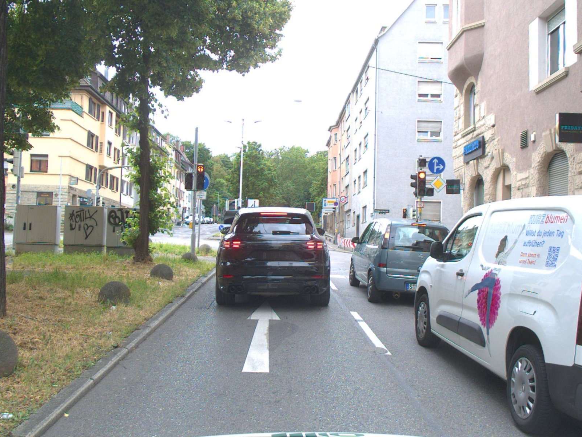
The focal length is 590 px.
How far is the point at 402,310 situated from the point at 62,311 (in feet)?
18.3

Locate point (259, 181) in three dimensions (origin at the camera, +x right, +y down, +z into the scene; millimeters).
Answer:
(-3608, -3956, 66542)

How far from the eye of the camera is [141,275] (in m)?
12.7

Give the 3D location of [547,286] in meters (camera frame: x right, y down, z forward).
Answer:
(1.95, 0.49, 4.48)

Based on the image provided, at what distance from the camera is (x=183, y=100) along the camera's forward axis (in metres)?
16.0

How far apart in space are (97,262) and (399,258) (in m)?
7.30

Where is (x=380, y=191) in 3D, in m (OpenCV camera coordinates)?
(6.23, -1.83, 41.02)

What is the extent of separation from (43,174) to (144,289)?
44.7 meters

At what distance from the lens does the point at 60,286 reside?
953 cm

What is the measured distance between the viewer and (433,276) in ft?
24.3

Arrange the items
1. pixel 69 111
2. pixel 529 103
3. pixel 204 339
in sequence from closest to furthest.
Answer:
pixel 204 339, pixel 529 103, pixel 69 111

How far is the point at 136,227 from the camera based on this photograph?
14.8m

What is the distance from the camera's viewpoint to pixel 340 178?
214 feet

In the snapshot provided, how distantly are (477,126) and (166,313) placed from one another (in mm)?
14840

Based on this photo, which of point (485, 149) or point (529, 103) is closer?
point (529, 103)

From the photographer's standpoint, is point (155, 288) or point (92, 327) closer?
point (92, 327)

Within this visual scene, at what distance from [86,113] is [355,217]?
2652 centimetres

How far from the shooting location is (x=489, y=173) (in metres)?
19.1

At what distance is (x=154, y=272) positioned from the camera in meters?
12.3

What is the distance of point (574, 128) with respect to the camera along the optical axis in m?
12.8

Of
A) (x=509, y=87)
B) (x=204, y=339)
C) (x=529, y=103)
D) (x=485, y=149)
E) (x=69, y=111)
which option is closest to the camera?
(x=204, y=339)

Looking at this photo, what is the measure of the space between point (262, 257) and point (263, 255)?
4 cm

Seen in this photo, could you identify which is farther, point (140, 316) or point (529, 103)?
point (529, 103)
